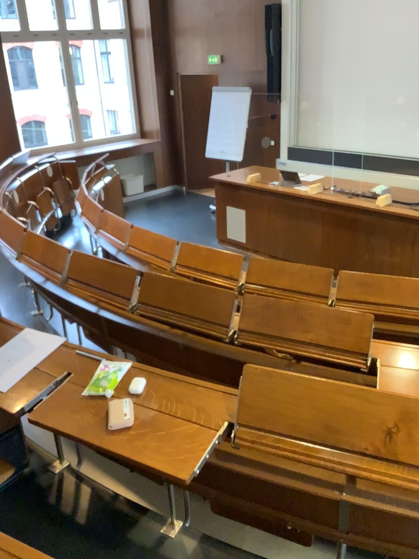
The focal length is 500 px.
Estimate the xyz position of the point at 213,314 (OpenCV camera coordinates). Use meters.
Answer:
(0.02, 0.16, 2.33)

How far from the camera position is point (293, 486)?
4.98ft

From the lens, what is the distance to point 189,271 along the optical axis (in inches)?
134

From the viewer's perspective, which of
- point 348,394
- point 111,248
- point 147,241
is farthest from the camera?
point 111,248

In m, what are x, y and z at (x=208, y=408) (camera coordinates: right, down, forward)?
(0.00, 0.37, 1.47)

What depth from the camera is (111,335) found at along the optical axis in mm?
3217

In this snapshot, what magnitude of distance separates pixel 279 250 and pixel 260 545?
163 cm

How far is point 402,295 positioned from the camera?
108 inches

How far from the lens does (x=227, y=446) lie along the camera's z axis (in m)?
1.43

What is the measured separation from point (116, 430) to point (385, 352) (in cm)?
114

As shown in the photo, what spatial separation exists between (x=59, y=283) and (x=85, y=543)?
1.57 metres

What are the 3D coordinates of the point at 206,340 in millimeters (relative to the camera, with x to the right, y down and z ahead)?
(-15, 293, 2446)

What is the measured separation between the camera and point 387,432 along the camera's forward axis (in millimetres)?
1238

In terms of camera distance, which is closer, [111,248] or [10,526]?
[10,526]

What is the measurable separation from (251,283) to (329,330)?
1.06m

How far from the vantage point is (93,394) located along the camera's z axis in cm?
157

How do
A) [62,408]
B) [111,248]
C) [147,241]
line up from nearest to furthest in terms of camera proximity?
[62,408] → [147,241] → [111,248]

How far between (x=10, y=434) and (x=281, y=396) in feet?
4.10

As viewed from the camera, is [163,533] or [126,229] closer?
[163,533]

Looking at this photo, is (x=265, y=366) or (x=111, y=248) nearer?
(x=265, y=366)

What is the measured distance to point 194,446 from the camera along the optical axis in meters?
1.35

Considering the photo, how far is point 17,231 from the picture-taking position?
354 centimetres

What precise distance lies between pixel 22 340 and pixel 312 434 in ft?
3.79
